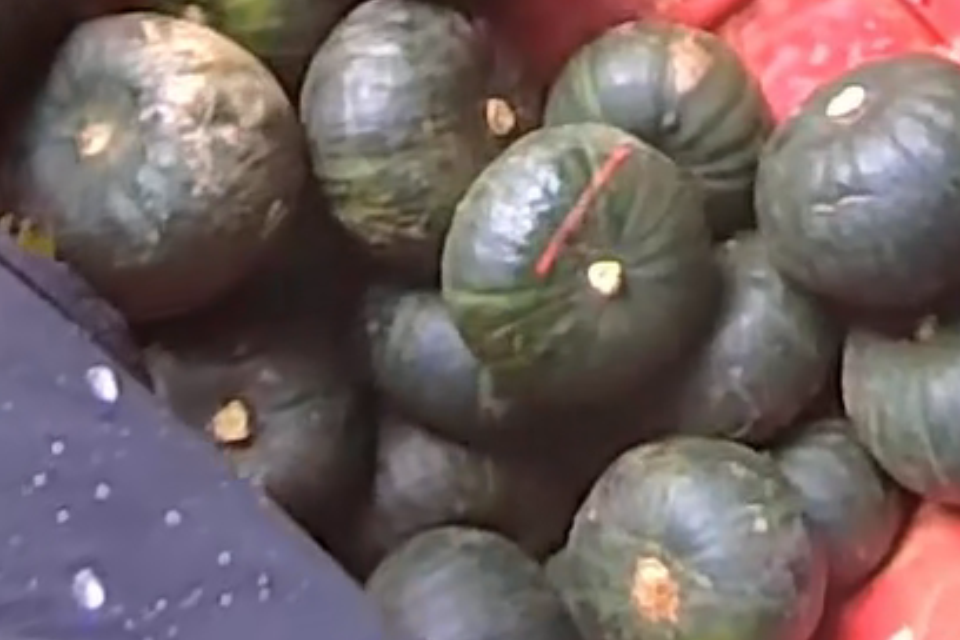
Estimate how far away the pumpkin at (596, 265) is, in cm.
49.2
